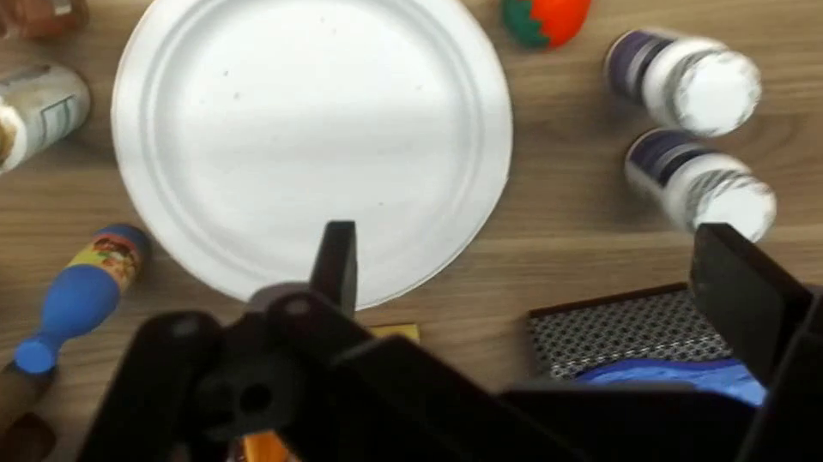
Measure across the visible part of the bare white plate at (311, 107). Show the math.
Real size ≈ 21.9 cm
Edge pixels: (113, 106), (512, 132)
Size in the image = √((512 - 113)² + (132 - 106)²) = 400 px
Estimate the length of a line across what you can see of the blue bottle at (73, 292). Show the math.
Real size ≈ 3.2 cm
Edge pixels: (56, 277), (104, 320)
Size in the image = √((104 - 56)² + (320 - 277)²) = 64 px
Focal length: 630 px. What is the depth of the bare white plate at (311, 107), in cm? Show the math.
Depth = focal length × real size / size in the image = 630 × 21.9 / 400 = 34.5 cm
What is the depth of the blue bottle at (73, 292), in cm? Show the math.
Depth = focal length × real size / size in the image = 630 × 3.2 / 64 = 31.5 cm
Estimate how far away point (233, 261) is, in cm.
37.5
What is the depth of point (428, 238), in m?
0.38
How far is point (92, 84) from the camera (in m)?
0.35
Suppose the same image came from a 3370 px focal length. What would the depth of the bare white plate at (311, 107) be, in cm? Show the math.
Depth = focal length × real size / size in the image = 3370 × 21.9 / 400 = 184.5 cm
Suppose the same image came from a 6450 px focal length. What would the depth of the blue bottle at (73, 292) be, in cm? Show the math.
Depth = focal length × real size / size in the image = 6450 × 3.2 / 64 = 322.5 cm
